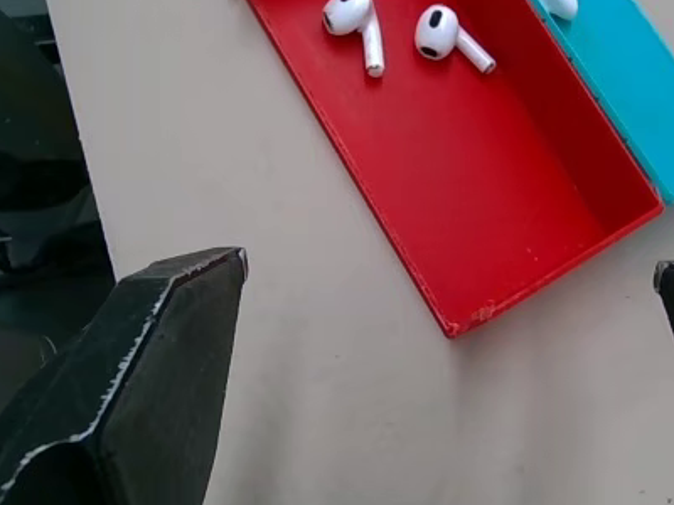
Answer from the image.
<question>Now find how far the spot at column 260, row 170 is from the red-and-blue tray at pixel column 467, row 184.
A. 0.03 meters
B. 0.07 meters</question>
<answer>B</answer>
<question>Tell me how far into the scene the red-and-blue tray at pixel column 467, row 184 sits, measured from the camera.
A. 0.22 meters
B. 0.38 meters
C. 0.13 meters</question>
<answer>A</answer>
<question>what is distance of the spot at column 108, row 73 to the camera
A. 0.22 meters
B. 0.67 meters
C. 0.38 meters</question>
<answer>A</answer>
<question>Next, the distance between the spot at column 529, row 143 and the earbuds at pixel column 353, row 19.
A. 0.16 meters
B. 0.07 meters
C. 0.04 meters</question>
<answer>B</answer>
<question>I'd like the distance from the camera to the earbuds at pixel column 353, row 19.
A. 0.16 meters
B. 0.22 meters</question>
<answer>B</answer>
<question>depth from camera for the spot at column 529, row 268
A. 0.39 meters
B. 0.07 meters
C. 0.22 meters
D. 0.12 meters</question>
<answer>C</answer>
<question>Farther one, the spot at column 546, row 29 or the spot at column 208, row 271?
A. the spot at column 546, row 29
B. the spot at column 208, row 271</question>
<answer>A</answer>
